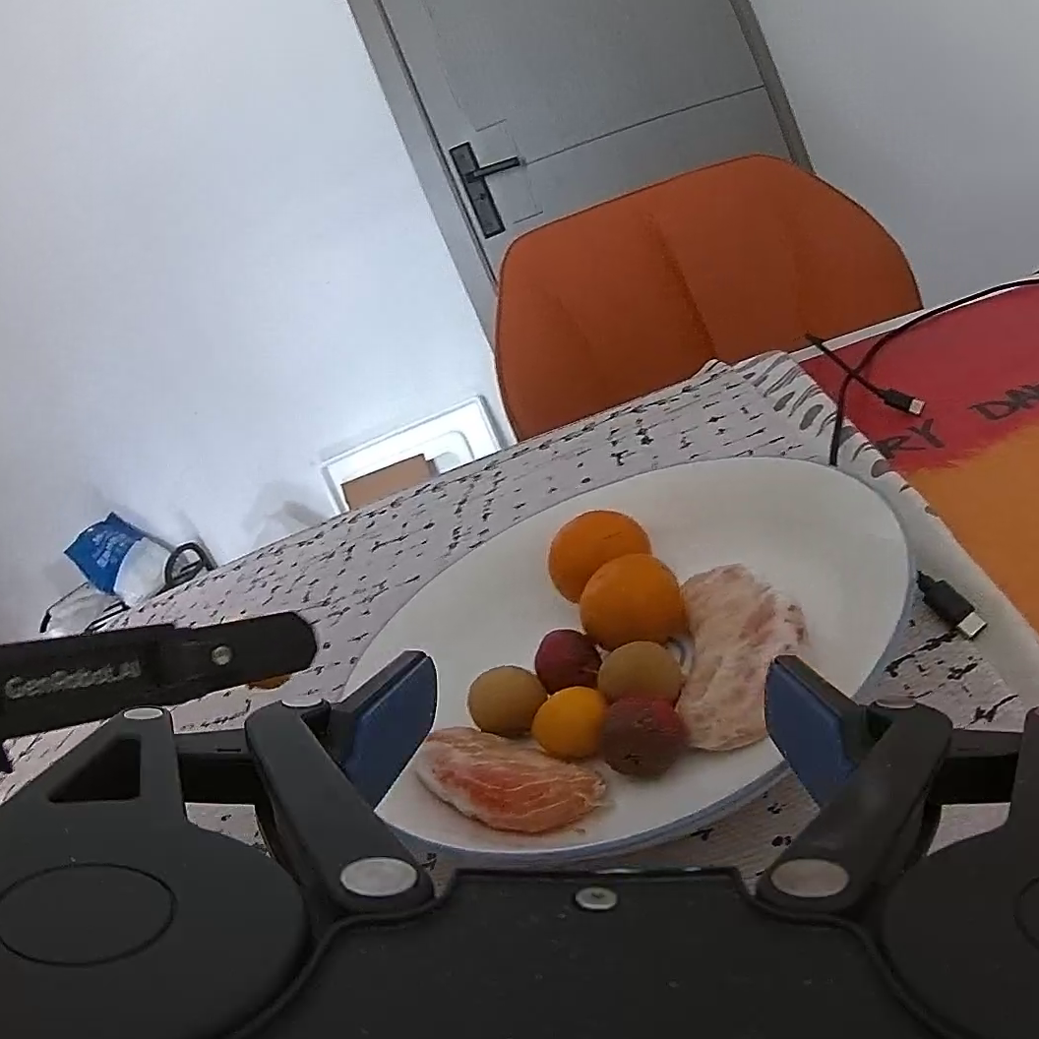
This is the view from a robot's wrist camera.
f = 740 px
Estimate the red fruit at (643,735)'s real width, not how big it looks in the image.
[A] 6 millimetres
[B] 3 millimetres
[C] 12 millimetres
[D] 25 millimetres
D
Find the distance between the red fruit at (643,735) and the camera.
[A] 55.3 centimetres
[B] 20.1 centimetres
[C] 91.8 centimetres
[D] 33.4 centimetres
B
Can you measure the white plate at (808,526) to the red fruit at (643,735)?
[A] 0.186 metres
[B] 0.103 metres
B
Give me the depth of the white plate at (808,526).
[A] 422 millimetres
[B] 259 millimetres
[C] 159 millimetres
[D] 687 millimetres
B
